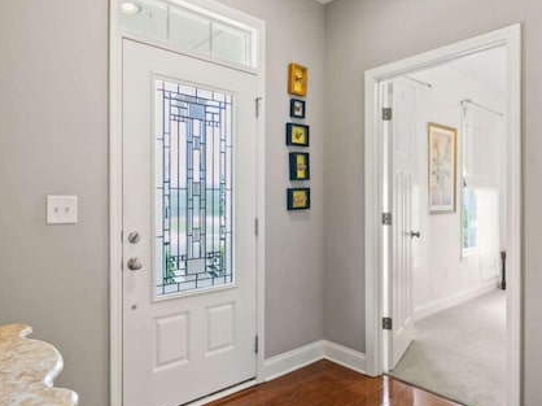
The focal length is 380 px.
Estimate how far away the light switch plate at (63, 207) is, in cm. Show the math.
Edges: (45, 209), (77, 209)
Real size ≈ 15.3 cm
Size in pixels = 77 - 45 = 32 px
Depth = focal length × real size / size in pixels = 380 × 15.3 / 32 = 181.7 cm
